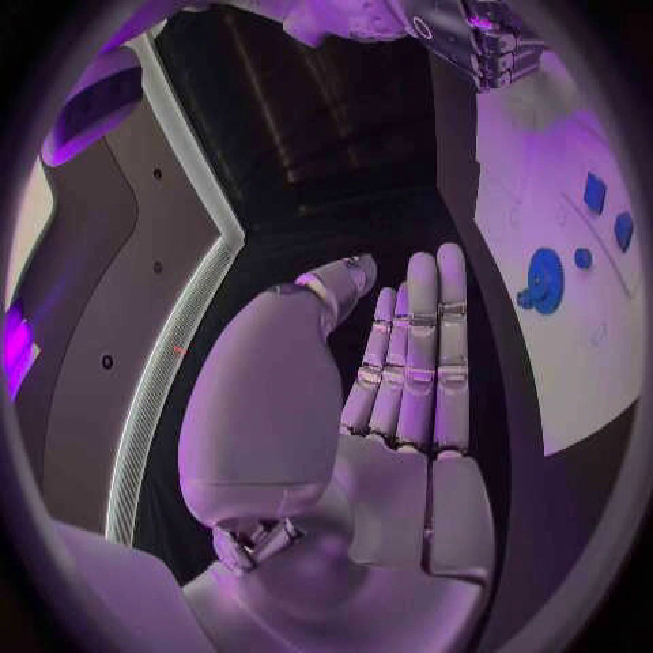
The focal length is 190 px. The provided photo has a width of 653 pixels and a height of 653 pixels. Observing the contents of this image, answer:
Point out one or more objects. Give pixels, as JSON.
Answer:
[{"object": "gear", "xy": [544, 279]}, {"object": "board", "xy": [572, 354]}]

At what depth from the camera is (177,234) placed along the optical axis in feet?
4.814

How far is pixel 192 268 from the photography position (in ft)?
5.366

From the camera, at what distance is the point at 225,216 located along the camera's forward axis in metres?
1.784

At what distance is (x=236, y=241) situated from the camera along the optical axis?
193.3 cm

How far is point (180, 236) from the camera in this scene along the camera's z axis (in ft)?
4.888

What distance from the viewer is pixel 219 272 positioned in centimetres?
178.1

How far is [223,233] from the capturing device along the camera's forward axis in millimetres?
1827

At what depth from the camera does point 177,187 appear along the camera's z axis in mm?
1353

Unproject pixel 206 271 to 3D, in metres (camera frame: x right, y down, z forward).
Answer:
(-1.299, -0.477, 1.683)

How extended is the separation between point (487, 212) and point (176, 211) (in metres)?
2.359

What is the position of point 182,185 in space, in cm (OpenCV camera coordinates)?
(-155.4, -120.9, 139.4)
